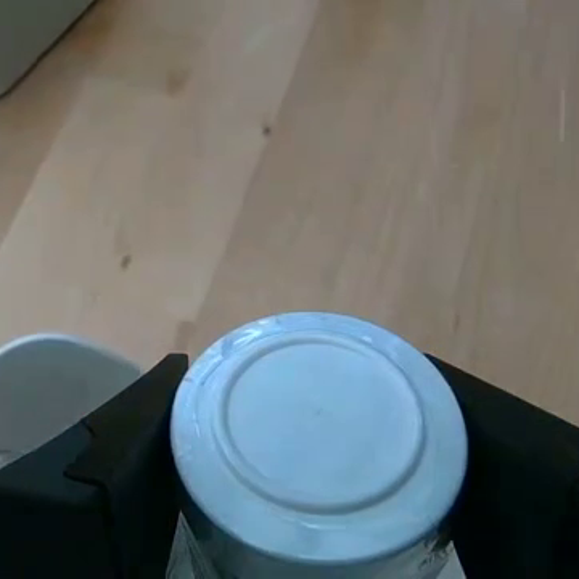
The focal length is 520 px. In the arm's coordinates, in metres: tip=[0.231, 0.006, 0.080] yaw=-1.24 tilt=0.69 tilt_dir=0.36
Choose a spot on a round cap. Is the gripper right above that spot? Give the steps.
Round cap: pixel (317, 422)
Going straight down, the gripper lands at: (295, 385)
Gap right in the picture ≈ 0.000 m
Gap up in the picture ≈ -0.012 m
Picture right, in the arm's axes = (cos(yaw), sin(yaw)) = (cos(-1.24), sin(-1.24)) = (0.325, -0.946)
Picture up, in the arm's axes = (-sin(yaw), cos(yaw)) = (0.946, 0.325)
Move = gap right * picture right + gap up * picture up = 0.000 * (0.325, -0.946) + (-0.012) * (0.946, 0.325) = (-0.011, -0.004) m
Target = tip + move = (0.231, 0.006) + (-0.011, -0.004) = (0.220, 0.002) m
Length of the move = sqrt((-0.011)^2 + (-0.004)^2) = 0.012 m
Lined up (within 0.02 m)? 0.012 < 0.02, so yes
